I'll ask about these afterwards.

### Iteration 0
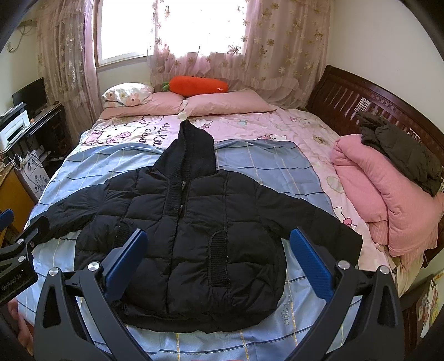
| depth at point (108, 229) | 0.407 meters |
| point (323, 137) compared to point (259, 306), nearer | Point (259, 306) |
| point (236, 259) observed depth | 0.403 meters |
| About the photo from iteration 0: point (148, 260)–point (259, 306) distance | 0.295 meters |

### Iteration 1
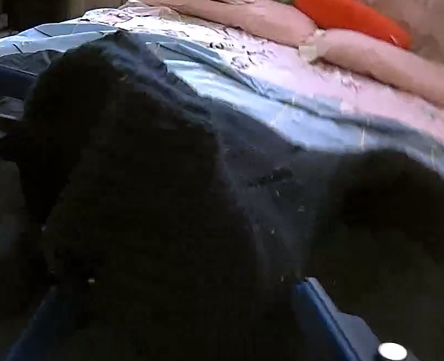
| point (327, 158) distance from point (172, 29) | 0.783 meters |
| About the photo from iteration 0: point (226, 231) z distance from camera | 0.458 meters |
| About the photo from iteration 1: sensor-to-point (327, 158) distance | 0.308 meters |

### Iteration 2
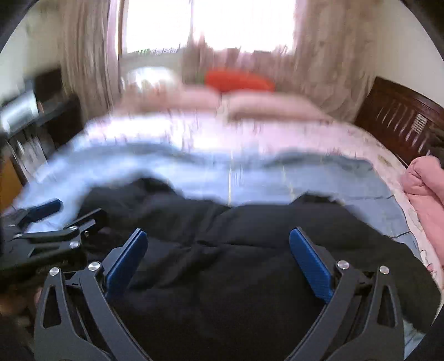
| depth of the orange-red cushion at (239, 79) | 0.969 meters |
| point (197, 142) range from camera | 0.587 meters |
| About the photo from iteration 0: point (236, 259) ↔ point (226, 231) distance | 0.085 meters |
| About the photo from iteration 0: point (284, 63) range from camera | 1.200 meters |

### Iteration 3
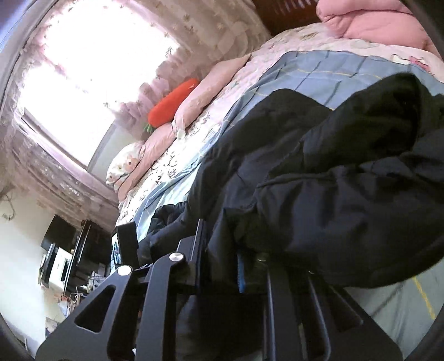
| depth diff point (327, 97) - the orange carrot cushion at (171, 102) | -0.796 meters |
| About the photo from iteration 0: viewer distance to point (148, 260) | 0.375 meters |
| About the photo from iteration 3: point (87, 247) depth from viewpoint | 1.272 meters |
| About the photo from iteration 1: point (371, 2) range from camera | 1.158 meters |
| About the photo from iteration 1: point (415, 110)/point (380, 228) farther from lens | Point (415, 110) |
